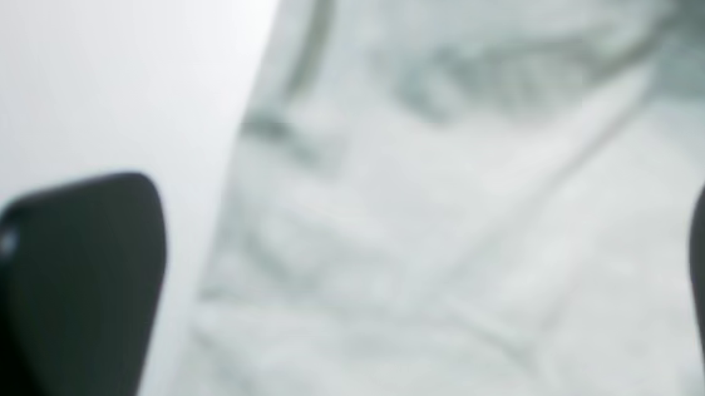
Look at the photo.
Prompt: How far does pixel column 343, row 321 sit from the point @ column 473, row 179? Tell me briefly.
Response: Estimated: 5.3 cm.

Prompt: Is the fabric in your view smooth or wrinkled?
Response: It is wrinkled, with visible creases across it.

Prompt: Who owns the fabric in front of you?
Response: I can't tell from a photo.

Prompt: Which one is closer to the lens, pixel column 104, row 9 or pixel column 570, row 38, in this image? Tell me briefly.
Response: Looks like pixel column 570, row 38.

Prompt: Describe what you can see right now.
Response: A pale, greyish-white piece of fabric fills most of the view, lying against a plain white surface on the left. The image is blurry, and dark gripper fingers show at the left and right edges.

Prompt: How much distance separates the camera from the point @ column 473, row 179? Tell me briefly.
Response: The depth is 18.7 cm.

